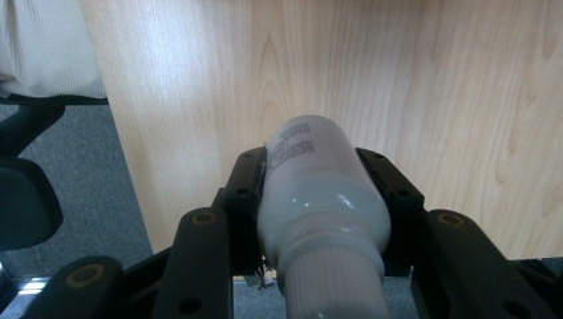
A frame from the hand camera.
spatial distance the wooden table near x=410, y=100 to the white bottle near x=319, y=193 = 0.201 meters
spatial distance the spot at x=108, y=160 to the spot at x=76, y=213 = 0.249 meters
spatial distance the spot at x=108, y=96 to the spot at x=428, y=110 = 0.256 meters
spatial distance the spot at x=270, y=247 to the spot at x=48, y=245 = 1.273 meters
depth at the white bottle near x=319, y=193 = 0.070 meters
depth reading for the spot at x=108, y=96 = 0.217 meters
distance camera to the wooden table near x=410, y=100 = 0.236 meters
